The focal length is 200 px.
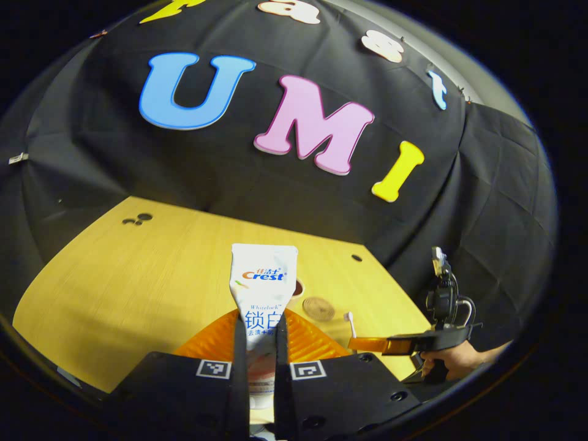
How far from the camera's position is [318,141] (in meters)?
0.598

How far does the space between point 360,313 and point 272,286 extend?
47.6cm

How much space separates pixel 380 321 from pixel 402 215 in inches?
23.99

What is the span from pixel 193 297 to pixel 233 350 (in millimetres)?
327

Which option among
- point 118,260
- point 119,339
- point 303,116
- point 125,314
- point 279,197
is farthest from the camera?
point 279,197

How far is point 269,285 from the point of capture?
0.125 meters

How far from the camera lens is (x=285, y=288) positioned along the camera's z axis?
125 mm

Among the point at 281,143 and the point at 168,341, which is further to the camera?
the point at 281,143

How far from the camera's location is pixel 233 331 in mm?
97

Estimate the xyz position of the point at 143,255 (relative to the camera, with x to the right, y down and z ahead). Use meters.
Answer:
(-0.364, 0.096, 0.368)

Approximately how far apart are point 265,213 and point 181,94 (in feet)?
1.847

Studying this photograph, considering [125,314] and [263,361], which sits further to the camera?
[125,314]

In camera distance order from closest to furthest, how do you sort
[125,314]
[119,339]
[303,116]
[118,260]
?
[119,339], [125,314], [118,260], [303,116]

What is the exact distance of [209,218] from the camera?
664mm

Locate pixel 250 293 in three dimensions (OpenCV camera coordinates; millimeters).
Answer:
(-28, 55, 120)

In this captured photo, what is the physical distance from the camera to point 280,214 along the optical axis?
2.459 ft

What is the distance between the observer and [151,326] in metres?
0.225

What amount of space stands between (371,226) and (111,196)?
44.13 inches

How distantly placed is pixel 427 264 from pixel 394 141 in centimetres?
75.9

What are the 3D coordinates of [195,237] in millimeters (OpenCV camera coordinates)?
(-295, 57, 532)

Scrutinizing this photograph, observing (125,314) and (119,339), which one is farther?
(125,314)

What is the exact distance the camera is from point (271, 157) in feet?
1.981

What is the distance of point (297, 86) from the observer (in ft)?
1.539
